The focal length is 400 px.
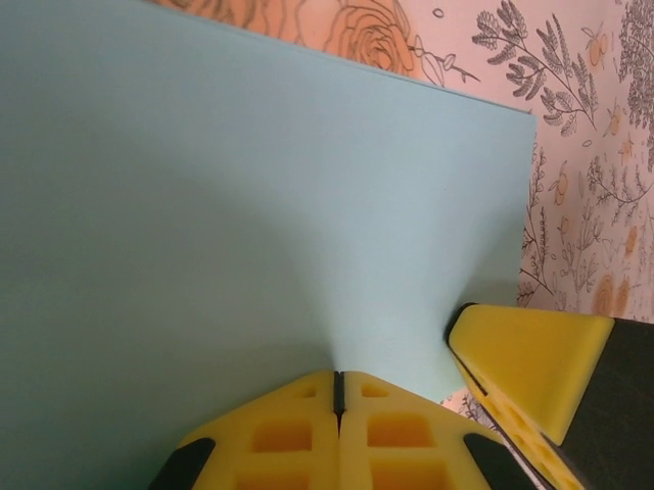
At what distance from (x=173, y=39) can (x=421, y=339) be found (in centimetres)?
9.7

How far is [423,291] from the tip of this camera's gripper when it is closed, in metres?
0.039

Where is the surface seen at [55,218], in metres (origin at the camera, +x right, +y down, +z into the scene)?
(-0.038, -0.004, 0.055)

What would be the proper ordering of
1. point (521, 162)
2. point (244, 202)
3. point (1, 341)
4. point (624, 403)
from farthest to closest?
point (521, 162), point (624, 403), point (244, 202), point (1, 341)

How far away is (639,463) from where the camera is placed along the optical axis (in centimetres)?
9.1

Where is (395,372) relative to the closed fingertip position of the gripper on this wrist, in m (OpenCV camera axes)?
(0.017, 0.001, 0.018)

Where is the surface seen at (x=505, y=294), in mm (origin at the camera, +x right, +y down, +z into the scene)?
(66, 18, 149)

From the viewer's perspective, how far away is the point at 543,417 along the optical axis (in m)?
0.097

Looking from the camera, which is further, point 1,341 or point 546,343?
point 546,343

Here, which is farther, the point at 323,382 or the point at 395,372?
the point at 395,372

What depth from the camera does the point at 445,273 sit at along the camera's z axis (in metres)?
0.121

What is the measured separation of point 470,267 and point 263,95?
0.088m

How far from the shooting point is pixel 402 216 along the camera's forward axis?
10.4cm

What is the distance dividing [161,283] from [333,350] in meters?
0.044

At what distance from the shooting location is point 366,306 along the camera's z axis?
3.92 inches

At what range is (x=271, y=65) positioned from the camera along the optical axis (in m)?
0.074

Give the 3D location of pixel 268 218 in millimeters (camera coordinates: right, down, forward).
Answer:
(-12, -5, 78)

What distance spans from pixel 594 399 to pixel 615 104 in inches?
6.67

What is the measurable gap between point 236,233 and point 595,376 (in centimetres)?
9.2

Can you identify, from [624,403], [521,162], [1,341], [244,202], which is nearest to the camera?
[1,341]

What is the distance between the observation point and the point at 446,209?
0.381 ft

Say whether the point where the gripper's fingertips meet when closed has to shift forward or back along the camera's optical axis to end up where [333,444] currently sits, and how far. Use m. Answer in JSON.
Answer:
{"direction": "back", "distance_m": 0.032}

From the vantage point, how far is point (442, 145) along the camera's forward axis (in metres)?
0.111

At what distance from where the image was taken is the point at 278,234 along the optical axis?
8.0 cm

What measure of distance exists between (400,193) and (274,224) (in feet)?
0.126

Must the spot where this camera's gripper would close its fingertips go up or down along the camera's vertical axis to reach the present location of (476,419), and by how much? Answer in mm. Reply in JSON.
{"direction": "down", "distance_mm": 31}
